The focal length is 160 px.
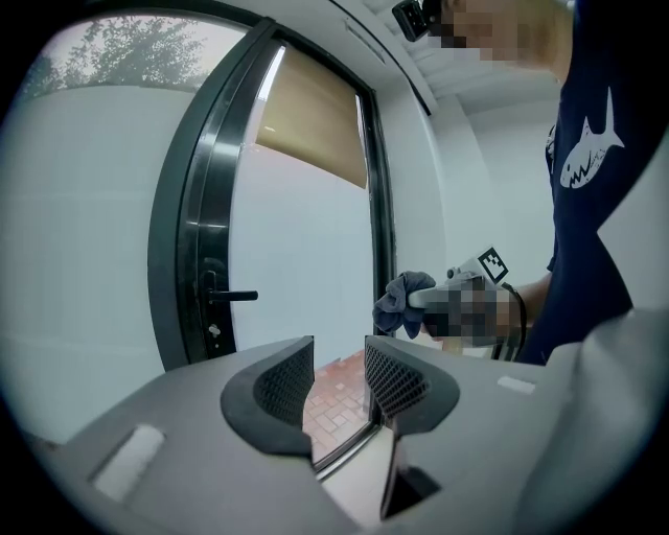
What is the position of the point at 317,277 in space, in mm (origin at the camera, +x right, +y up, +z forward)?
(-68, -41, 579)

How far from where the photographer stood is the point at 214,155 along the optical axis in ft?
1.02

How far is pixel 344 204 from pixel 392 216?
330mm

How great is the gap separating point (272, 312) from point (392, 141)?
3.601 ft

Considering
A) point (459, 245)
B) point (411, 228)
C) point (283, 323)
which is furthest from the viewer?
point (459, 245)

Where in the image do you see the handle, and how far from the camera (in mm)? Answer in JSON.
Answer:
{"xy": [233, 297], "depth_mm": 345}

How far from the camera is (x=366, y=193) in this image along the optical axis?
774 millimetres

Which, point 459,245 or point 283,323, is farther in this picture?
point 459,245

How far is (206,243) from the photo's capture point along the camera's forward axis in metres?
0.33

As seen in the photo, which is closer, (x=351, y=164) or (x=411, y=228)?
(x=351, y=164)

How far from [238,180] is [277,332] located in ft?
1.58

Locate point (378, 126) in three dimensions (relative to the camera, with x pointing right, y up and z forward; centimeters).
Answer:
(27.6, 89.2, 79.3)

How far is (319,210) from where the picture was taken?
0.58 m

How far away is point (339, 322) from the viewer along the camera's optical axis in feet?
2.15

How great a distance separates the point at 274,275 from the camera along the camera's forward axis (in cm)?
47.0

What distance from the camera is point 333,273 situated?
63.4 cm

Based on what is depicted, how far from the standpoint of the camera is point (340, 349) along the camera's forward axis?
0.66 metres

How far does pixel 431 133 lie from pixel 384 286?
113.3 centimetres

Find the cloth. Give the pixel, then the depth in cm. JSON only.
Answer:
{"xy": [399, 301], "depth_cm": 22.3}
